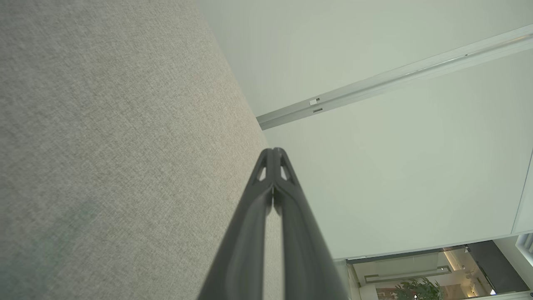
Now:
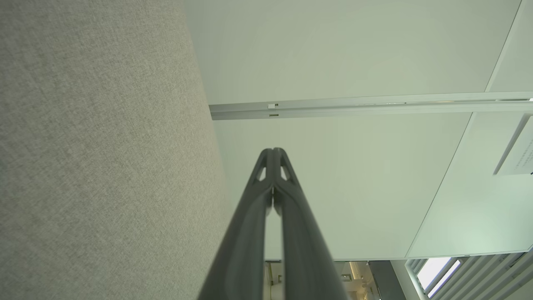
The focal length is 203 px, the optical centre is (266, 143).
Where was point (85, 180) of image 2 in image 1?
[177, 193]
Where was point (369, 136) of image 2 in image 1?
[430, 104]
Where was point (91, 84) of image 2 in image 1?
[165, 118]
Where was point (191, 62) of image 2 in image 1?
[232, 82]
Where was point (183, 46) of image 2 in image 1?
[222, 70]
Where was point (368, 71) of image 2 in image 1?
[409, 36]
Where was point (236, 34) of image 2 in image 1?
[263, 45]
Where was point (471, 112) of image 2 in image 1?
out of view
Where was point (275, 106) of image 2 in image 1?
[317, 100]
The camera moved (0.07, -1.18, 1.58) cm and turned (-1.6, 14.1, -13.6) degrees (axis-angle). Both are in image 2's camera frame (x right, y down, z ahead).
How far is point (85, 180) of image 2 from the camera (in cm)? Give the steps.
In image 1: (177, 193)
Lens distortion: too large to triangulate
Depth ≈ 14.5 cm
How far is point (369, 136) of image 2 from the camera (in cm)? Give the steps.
In image 1: (430, 104)
Lens distortion: small
Without the rotation = (430, 104) rotated by (1.6, -14.1, 13.6) degrees = (365, 133)
Parallax in x = 365 − 369 = -4 px, too small to triangulate
Depth ≈ 78.2 cm
